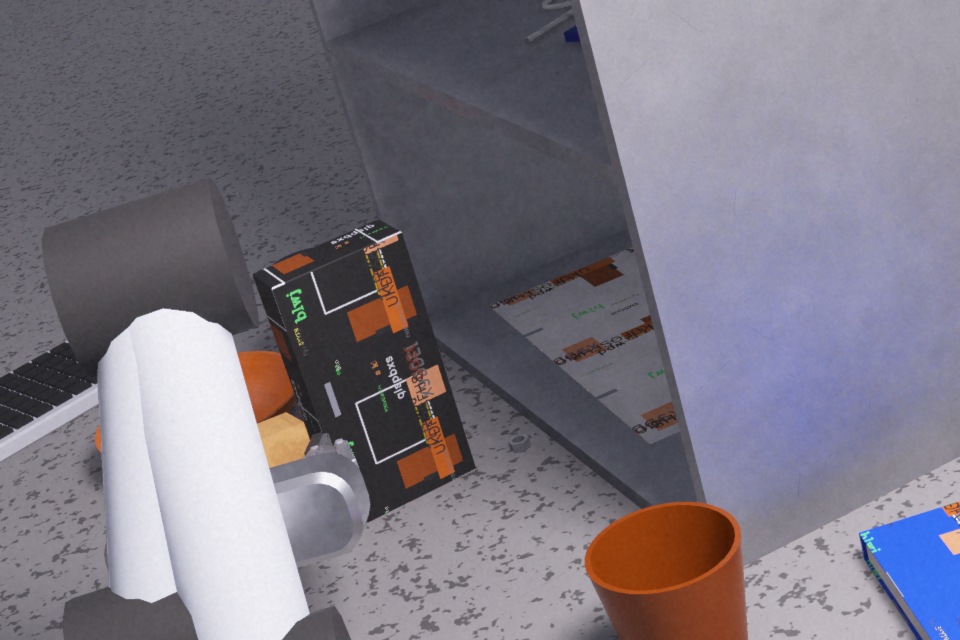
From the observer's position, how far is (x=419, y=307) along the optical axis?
110.6 cm

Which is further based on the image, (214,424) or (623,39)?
(623,39)

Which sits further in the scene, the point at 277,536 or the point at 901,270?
the point at 901,270

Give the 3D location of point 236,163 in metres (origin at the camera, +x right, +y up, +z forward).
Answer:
(-0.272, 0.175, 1.939)

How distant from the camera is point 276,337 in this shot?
3.619ft

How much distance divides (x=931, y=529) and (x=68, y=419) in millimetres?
752

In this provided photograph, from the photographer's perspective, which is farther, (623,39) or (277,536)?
(623,39)

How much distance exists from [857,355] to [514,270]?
478mm

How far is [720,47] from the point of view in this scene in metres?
0.873

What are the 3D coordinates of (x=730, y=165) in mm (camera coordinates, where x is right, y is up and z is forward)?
(129, 80, 895)

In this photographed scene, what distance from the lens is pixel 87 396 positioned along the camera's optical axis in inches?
55.83

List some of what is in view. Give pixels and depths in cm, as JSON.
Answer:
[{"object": "nut", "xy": [519, 443], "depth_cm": 115.9}]

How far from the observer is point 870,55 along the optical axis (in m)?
0.910

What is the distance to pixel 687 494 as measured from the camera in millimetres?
1035

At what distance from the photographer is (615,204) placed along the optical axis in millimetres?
1421

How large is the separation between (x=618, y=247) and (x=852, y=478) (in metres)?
0.452

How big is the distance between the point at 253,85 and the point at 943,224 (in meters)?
1.404

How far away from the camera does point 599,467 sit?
3.605ft
